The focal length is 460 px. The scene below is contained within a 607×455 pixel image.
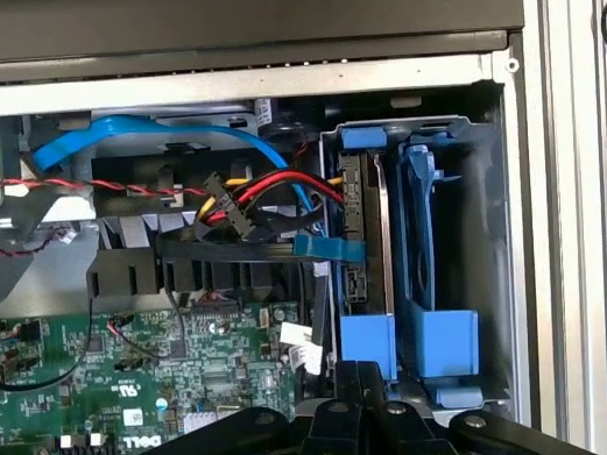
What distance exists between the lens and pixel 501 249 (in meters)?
0.187

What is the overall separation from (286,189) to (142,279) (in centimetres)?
9.2

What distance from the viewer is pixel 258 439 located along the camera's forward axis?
0.095m

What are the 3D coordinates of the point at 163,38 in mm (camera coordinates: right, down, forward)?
(-50, -68, 170)

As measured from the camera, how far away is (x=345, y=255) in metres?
0.180

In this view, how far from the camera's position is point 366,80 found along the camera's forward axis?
6.59 inches

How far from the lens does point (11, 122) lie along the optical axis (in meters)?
0.190

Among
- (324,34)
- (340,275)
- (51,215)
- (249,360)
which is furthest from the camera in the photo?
(249,360)

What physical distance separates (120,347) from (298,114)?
22.8cm

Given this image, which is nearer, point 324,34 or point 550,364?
point 324,34

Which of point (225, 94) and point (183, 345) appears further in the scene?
point (183, 345)

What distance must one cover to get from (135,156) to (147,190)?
2.0 cm

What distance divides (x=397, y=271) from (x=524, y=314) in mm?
70

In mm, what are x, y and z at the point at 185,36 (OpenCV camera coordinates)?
(-42, -69, 169)

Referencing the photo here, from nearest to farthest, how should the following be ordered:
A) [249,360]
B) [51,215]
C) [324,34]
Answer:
[324,34]
[51,215]
[249,360]

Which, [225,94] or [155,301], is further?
[155,301]

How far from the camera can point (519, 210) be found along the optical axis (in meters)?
0.167

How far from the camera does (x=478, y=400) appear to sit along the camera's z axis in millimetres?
174

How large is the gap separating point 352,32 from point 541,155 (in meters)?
0.234

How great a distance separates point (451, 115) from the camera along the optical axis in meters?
0.180

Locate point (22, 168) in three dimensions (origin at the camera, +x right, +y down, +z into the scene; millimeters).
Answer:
(-122, -26, 204)

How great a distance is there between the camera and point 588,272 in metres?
0.334

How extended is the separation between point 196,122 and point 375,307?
110 millimetres
